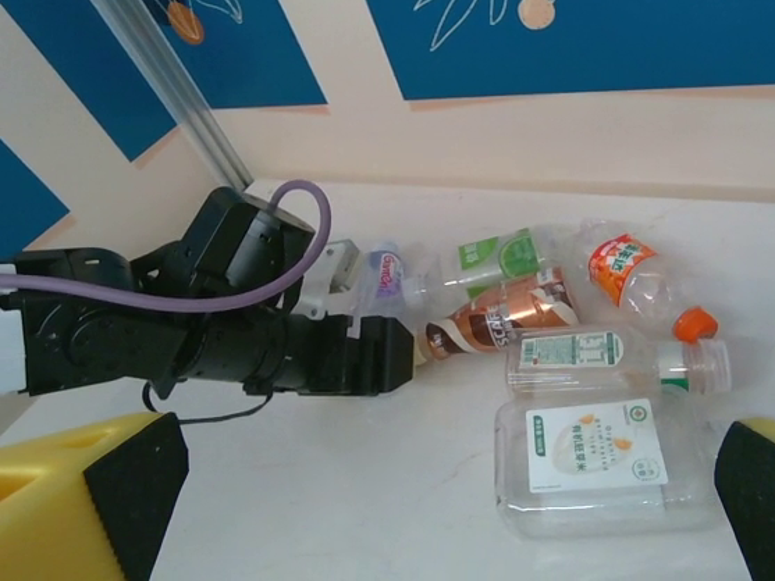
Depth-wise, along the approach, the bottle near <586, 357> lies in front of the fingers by 10.2 in.
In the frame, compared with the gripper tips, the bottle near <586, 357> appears higher.
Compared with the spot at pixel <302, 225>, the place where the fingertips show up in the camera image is lower.
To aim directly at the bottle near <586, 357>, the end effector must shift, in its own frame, down.
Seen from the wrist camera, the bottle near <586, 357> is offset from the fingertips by 4.1 in to the right.
